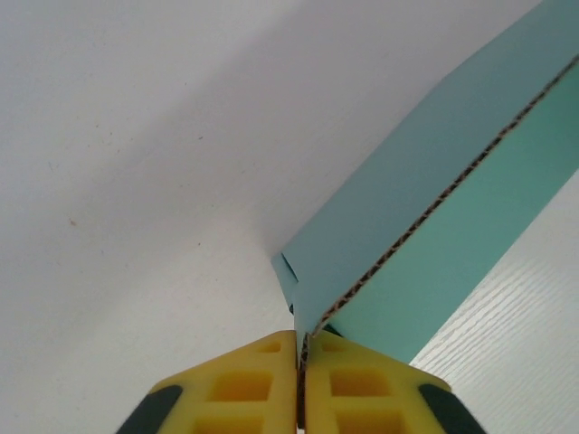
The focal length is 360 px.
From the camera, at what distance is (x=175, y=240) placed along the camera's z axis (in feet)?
0.680

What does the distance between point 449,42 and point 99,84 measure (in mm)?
214

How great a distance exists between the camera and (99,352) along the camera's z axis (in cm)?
20.4

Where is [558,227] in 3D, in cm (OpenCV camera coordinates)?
(16.5, 0.6, 21.2)

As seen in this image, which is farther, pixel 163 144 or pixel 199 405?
pixel 163 144

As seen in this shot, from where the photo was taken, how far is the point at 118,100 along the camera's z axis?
0.690 feet

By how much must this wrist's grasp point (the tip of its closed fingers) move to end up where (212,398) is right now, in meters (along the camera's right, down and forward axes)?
(-0.015, -0.002, -0.031)

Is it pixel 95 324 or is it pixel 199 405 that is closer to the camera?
pixel 199 405

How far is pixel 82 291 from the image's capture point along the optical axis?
8.07 inches

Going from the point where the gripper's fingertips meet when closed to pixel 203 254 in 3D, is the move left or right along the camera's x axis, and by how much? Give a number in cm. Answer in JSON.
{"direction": "left", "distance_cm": 5.1}

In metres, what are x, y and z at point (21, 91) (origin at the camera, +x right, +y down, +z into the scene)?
(-0.158, -0.075, 0.209)

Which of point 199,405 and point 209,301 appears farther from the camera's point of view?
point 209,301

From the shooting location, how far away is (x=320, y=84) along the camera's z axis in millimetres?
213

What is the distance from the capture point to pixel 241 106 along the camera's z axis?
0.212 metres

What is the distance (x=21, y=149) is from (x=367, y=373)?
9.15 inches

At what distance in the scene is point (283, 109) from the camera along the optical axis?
21.2cm

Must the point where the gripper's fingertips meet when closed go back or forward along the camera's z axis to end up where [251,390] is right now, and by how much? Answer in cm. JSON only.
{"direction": "back", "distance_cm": 2.0}

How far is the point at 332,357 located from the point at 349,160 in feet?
0.504

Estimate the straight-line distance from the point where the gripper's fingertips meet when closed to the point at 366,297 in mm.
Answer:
122

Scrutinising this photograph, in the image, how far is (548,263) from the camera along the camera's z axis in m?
0.211

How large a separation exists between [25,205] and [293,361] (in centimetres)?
20.7

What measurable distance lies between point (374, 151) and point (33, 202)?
0.203 metres

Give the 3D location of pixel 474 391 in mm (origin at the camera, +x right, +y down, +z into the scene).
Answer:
(110, 103, 206)

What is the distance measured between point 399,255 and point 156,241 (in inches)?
5.63

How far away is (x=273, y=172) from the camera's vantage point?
0.690 feet
